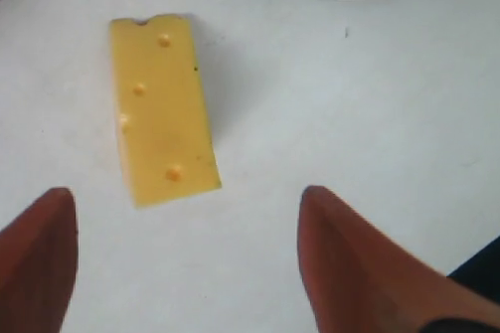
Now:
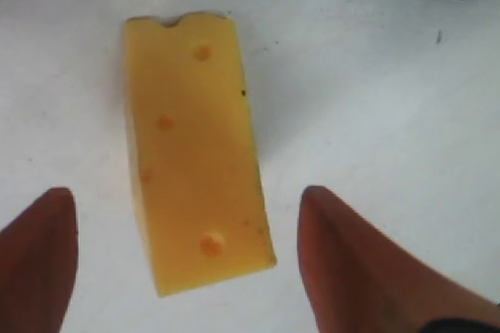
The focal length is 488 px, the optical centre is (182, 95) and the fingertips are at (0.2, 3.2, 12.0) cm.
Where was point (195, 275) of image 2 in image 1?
[162, 195]
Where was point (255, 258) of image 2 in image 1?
[206, 183]
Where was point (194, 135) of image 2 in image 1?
[160, 98]
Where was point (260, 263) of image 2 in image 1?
[210, 186]
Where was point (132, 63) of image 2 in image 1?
[114, 49]
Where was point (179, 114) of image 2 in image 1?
[149, 85]
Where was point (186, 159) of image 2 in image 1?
[154, 115]
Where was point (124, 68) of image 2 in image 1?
[109, 53]
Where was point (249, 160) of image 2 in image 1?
[201, 115]
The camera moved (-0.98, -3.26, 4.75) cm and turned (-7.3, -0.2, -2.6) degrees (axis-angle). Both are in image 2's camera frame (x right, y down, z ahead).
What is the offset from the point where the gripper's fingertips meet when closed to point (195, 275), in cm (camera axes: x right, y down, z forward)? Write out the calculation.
Match in image 1: (162, 195)
Lens distortion: small
Corrected for the turn = (162, 195) rotated by (7.3, 0.2, 2.6) degrees = (161, 131)
Disparity in y = 131 - 275 = -144 px
Pixels from centre = 131 - 95 = 36 px
Depth = (focal length * move down - pixels from centre * move ahead) / disparity = (488 * (-3.26) - 36 * 4.75) / (-144) = (-1590.88 - 171) / (-144) = -1761.88 / (-144) = 12.2 cm
Right of the camera = (x - centre x) * depth / focal length = (195 - 182) * 12.2 / 488 = 0.3 cm
Down from the camera = (y - centre y) * depth / focal length = (275 - 95) * 12.2 / 488 = 4.5 cm
From the fingertips = (right, down, depth) - fingertips = (0.3, 4.5, 12.2) - (0.2, 3.2, 12.0) = (0.1, 1.3, 0.2) cm
Between the fingers? maybe
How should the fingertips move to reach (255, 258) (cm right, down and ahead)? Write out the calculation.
Match in image 1: (206, 183)
Lens distortion: small
Corrected for the turn = (206, 183) rotated by (7.3, 0.2, 2.6) degrees = (205, 121)
Disparity in y = 121 - 258 = -137 px
Pixels from centre = 121 - 95 = 26 px
Depth = (focal length * move down - pixels from centre * move ahead) / disparity = (488 * (-3.26) - 26 * 4.75) / (-137) = (-1590.88 - 123.5) / (-137) = -1714.38 / (-137) = 12.5 cm
Right of the camera = (x - centre x) * depth / focal length = (255 - 182) * 12.5 / 488 = 1.9 cm
Down from the camera = (y - centre y) * depth / focal length = (258 - 95) * 12.5 / 488 = 4.2 cm
From the fingertips = (right, down, depth) - fingertips = (1.9, 4.2, 12.5) - (0.2, 3.2, 12.0) = (1.7, 1.0, 0.5) cm
Between the fingers? maybe
